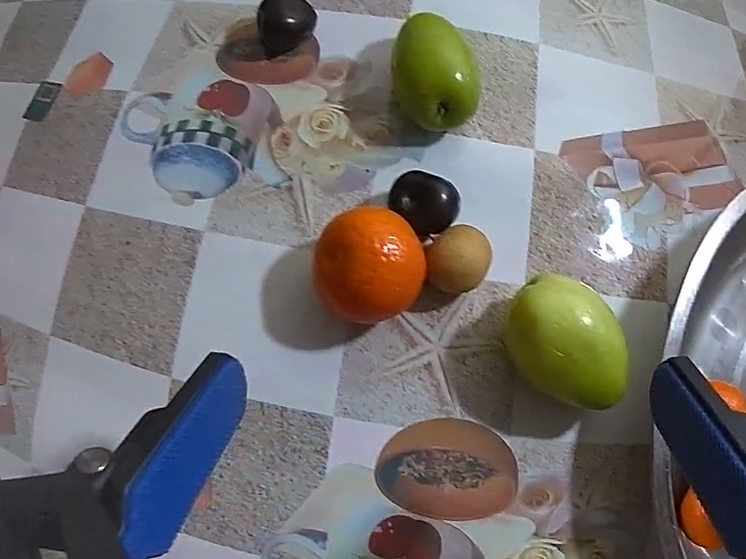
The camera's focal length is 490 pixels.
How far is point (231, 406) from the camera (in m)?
0.098
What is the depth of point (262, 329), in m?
0.175
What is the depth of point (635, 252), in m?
0.203
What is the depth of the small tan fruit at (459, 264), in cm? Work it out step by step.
Physical size: about 2.5 cm
Endpoints: (459, 224), (459, 293)
Size in the image = 293 - 224 = 69 px
Depth = focal length * physical size / size in the image = 490 * 2.5 / 69 = 17.8 cm
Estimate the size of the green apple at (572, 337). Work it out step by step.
Physical size: about 3.9 cm
Endpoints: (548, 394), (593, 289)
Size in the image = sqrt((593 - 548)^2 + (394 - 289)^2) = 114 px
